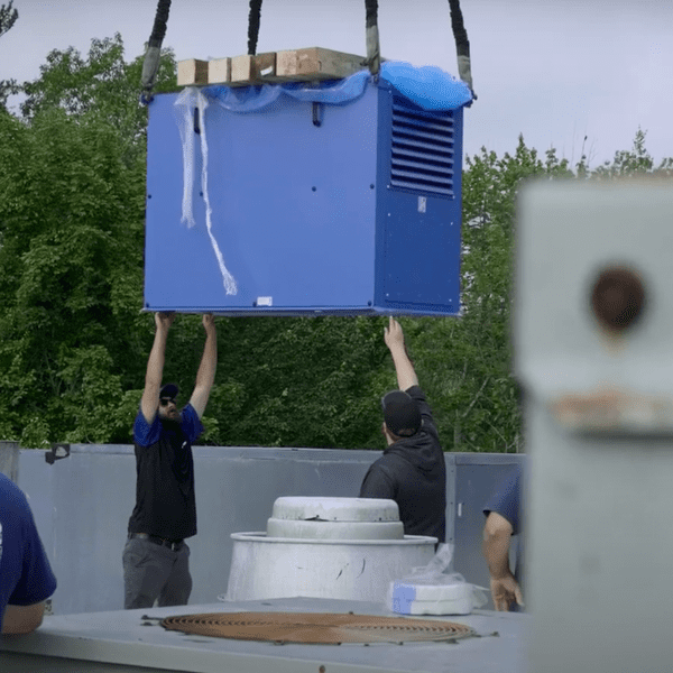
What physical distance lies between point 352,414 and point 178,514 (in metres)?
61.9

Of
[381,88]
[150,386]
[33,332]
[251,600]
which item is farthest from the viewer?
[33,332]

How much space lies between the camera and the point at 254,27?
10.8 meters

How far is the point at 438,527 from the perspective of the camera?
38.3 feet

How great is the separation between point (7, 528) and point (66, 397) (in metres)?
61.4

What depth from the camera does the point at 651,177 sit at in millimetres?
1422

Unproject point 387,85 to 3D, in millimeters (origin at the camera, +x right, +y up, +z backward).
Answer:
(192, 942, -9520)

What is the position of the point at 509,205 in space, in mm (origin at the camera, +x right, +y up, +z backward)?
(5131, 3869, -74984)

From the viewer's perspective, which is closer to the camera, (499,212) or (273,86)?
(273,86)

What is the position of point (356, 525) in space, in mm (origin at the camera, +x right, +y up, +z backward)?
(54, -517, -6923)

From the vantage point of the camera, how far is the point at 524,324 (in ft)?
4.55

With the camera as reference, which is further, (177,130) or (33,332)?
(33,332)

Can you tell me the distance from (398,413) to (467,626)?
597 cm

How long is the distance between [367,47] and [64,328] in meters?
59.5

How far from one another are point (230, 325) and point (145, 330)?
1137 cm

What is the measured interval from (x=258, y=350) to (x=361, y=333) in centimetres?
327

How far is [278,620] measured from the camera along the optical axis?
534cm

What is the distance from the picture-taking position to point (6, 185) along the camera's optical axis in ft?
221

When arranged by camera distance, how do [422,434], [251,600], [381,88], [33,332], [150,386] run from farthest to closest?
[33,332]
[150,386]
[422,434]
[381,88]
[251,600]

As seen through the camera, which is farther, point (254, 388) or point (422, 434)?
point (254, 388)

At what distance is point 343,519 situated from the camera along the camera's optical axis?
691 cm

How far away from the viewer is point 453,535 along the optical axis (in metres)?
17.6

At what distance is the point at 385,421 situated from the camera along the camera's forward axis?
452 inches
